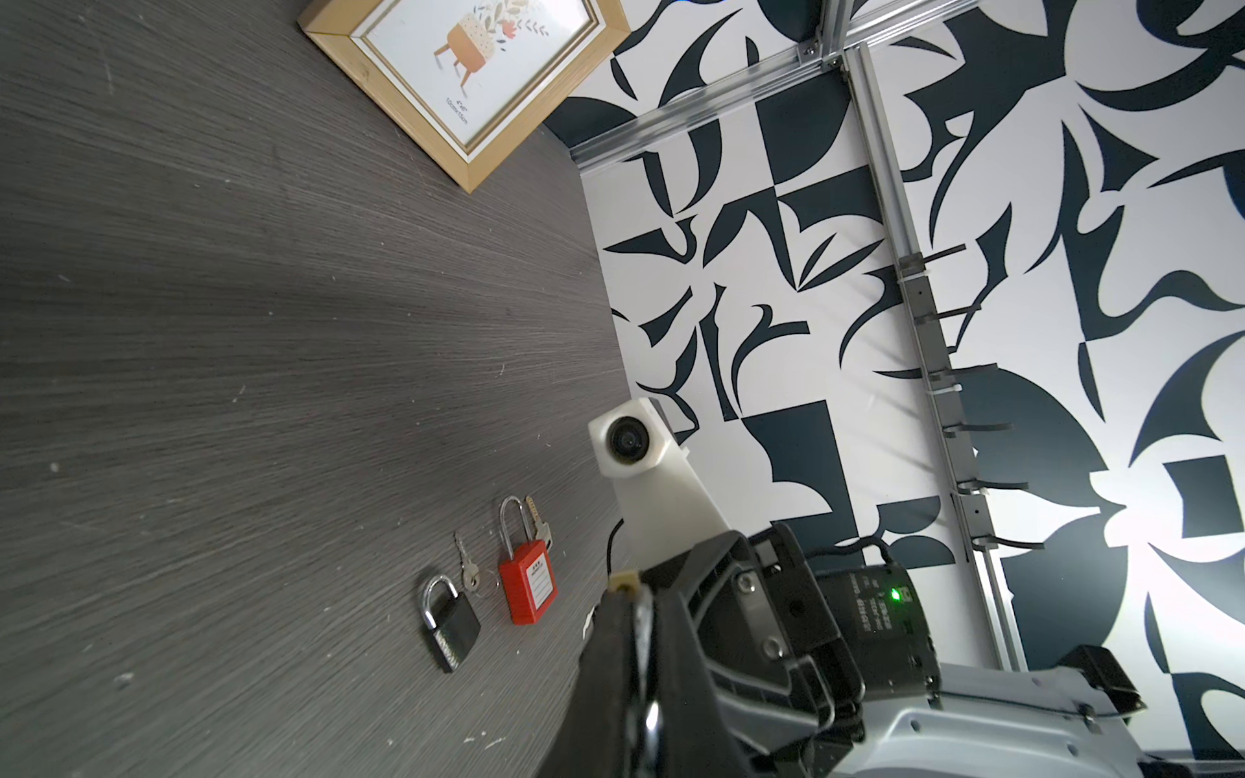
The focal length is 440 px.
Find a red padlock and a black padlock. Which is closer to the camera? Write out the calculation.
Red padlock: pixel (525, 571), depth ≈ 32.8 cm
Black padlock: pixel (456, 625), depth ≈ 26.7 cm
Depths: 26.7 < 32.8
Answer: black padlock
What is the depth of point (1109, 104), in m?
0.564
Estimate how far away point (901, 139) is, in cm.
63.4
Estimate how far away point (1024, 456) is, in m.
0.607
